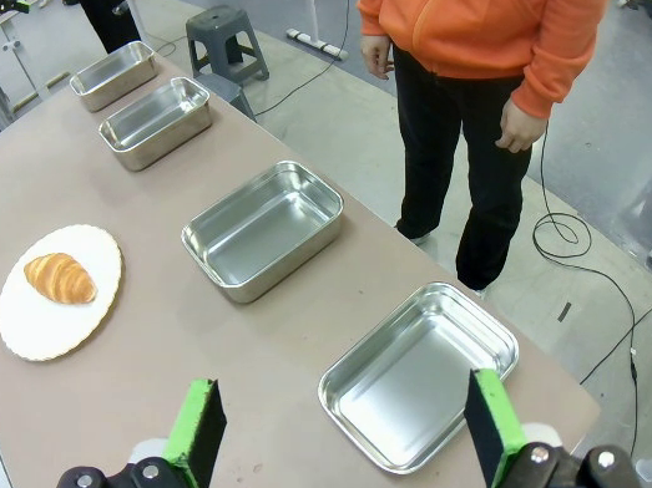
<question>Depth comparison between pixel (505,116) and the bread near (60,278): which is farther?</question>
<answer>pixel (505,116)</answer>
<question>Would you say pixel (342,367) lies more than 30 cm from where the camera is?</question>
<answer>yes</answer>
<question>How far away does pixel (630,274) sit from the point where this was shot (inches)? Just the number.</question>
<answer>56</answer>
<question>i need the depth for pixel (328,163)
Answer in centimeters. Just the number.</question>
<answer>188</answer>
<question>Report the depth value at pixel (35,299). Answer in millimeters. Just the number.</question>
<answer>557</answer>
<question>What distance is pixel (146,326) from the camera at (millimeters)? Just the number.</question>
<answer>524</answer>
